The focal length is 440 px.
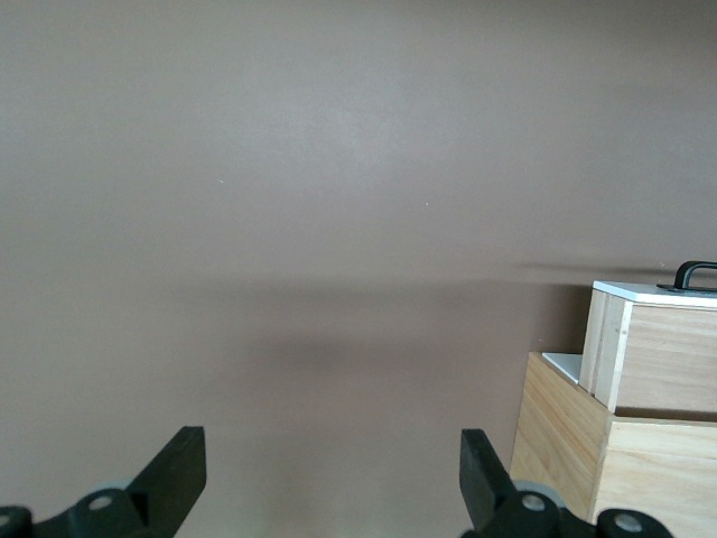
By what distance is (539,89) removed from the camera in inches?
22.45

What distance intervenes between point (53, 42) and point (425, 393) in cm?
67.5

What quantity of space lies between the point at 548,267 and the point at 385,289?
234 mm

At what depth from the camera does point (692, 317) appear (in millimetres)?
452

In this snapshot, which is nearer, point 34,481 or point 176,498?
point 176,498

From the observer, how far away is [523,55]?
0.561 m

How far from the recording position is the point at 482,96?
0.569 metres

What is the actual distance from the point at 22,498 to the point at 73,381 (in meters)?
0.207

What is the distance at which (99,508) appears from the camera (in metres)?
0.102

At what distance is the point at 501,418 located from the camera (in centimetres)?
65.9

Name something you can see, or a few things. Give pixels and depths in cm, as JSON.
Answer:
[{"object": "drawer", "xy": [661, 360], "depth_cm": 46.2}]

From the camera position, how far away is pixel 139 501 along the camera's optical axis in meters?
0.113

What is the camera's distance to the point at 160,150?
563 mm

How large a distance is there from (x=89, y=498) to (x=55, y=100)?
0.612 meters

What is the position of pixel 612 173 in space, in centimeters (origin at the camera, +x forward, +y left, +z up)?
(59.6, -34.6, 13.9)

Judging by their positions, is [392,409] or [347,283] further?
[392,409]

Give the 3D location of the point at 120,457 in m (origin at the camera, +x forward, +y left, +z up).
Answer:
(0.644, 0.362, -0.275)

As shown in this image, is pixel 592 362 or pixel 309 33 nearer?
pixel 592 362
